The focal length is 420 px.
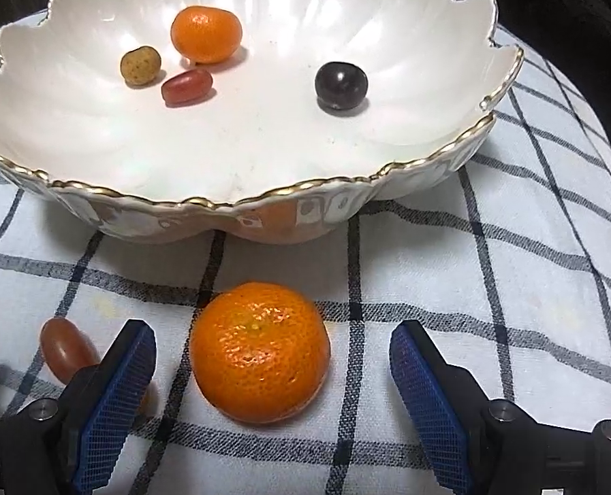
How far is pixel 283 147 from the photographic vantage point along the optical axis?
0.673ft

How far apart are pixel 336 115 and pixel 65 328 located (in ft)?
0.56

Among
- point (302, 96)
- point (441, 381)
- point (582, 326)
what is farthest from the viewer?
point (302, 96)

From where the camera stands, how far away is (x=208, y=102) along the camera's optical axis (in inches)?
8.95

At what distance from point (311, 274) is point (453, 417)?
0.10 metres

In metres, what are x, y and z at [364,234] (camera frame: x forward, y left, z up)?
(0.182, -0.026, 0.006)

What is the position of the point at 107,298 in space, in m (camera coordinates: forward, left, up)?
(0.159, 0.081, -0.022)

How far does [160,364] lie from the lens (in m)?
0.14

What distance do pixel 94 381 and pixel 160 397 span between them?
0.187ft

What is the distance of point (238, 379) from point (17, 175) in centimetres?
10.2

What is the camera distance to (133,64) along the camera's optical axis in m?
0.23

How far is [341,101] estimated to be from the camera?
0.21 metres

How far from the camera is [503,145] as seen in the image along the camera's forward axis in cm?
21.7

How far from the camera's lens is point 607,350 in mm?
140

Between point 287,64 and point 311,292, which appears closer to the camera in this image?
point 311,292

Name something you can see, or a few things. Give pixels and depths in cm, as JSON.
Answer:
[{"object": "mandarin", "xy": [260, 353], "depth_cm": 11.6}]

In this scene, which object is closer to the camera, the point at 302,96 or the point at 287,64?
the point at 302,96

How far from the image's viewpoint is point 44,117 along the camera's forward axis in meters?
0.19
